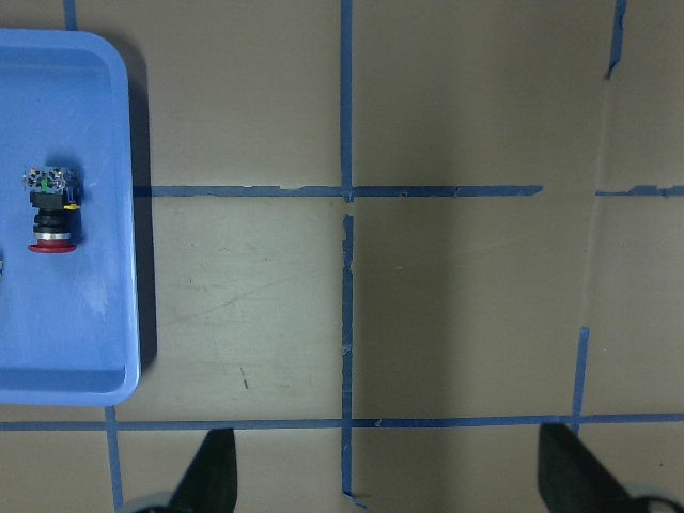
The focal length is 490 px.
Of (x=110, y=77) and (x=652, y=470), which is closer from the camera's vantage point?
(x=110, y=77)

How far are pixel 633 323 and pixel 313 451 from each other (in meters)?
0.354

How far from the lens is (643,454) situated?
0.534 m

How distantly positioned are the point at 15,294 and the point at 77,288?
0.198 feet

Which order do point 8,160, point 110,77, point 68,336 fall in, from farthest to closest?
point 68,336
point 8,160
point 110,77

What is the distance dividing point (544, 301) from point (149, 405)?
0.413 metres

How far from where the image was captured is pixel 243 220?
18.41 inches

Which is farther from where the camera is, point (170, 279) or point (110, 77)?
point (170, 279)

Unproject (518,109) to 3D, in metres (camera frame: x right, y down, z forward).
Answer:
(0.158, -0.134, 0.454)

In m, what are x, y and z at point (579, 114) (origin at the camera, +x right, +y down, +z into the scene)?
(0.216, -0.130, 0.457)

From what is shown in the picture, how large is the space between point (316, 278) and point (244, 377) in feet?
0.418

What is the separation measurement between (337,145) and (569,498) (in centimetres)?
37.5

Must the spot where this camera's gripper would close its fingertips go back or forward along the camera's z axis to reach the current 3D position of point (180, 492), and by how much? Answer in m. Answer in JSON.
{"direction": "back", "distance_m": 0.049}

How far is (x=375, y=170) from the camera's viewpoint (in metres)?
0.462

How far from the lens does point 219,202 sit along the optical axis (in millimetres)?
464

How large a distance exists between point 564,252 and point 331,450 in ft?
1.022

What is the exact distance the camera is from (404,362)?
502mm

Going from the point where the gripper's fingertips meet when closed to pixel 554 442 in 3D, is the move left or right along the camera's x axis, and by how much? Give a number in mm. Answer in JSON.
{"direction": "right", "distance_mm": 45}

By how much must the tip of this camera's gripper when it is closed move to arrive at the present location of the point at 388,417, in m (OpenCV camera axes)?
(0.031, 0.110, 0.353)

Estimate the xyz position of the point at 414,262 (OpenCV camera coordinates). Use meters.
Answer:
(0.065, 0.007, 0.481)

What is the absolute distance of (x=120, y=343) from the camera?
48.7 cm

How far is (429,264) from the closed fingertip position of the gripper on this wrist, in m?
0.332

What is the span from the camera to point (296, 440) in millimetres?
516

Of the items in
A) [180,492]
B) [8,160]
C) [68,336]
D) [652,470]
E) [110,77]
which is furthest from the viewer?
[652,470]

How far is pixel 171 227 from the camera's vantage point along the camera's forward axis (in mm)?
467

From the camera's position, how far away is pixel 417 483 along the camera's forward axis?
53.1 centimetres

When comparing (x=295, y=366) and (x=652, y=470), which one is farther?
(x=652, y=470)
